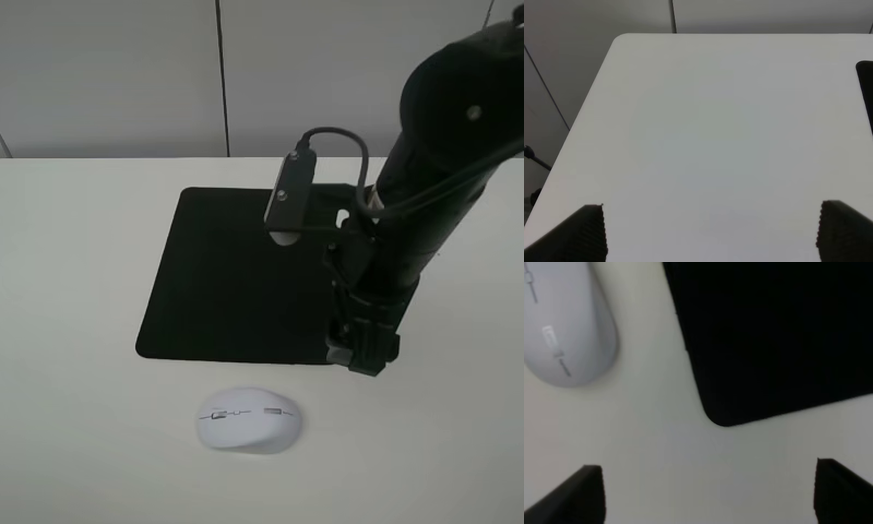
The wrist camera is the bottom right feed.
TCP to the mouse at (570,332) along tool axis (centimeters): 9
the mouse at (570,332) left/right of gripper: left
